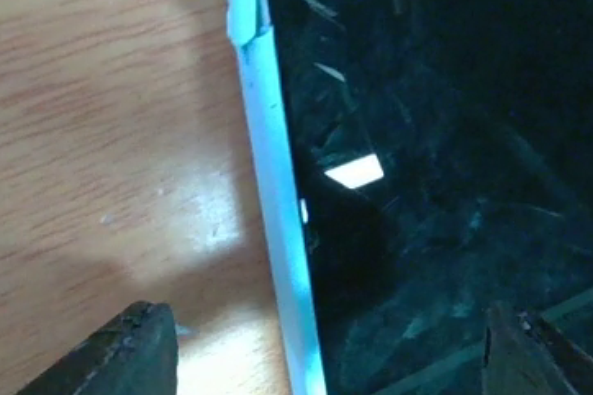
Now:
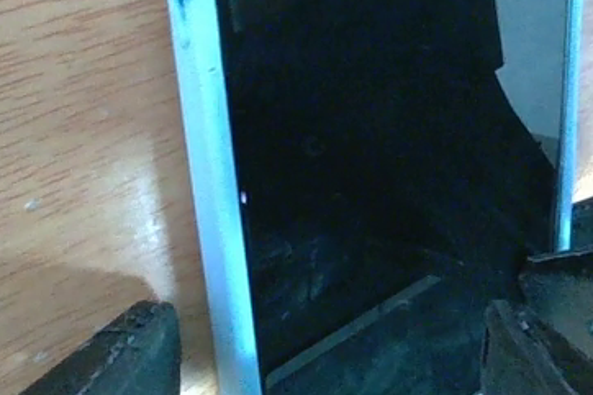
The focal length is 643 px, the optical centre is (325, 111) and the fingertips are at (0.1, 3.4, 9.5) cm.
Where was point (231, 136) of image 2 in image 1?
[292, 162]
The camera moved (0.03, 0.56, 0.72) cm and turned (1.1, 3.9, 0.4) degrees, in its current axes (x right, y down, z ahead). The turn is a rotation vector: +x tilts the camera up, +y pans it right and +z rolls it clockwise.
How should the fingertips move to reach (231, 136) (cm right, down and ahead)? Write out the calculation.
Same point in image 1: (292, 162)
Lens distortion: small
Without the rotation = (292, 162) rotated by (-1.1, -3.9, -0.4) degrees = (248, 175)
Shift in y = 175 - 136 = 39 px
Pixels from centre = 175 - 111 = 64 px
Depth = (focal length * move down - pixels from centre * move ahead) / shift = (643 * 0.56 - 64 * 0.72) / 39 = (360.08 - 46.08) / 39 = 314 / 39 = 8.1 cm
Right of the camera = (x - centre x) * depth / focal length = (231 - 325) * 8.1 / 643 = -1.2 cm
Down from the camera = (y - centre y) * depth / focal length = (136 - 111) * 8.1 / 643 = 0.3 cm
From the fingertips = (right, down, depth) - fingertips = (-1.2, 0.3, 8.1) - (0.1, 3.4, 9.5) = (-1.3, -3.1, -1.4) cm
Between the fingers? no
